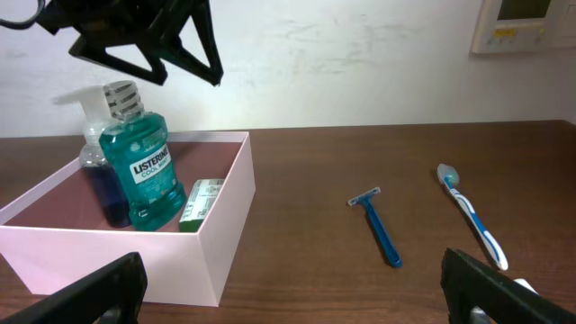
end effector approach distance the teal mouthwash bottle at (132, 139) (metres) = 0.209
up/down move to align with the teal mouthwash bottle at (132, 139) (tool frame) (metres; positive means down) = 0.034
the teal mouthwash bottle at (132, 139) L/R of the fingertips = left
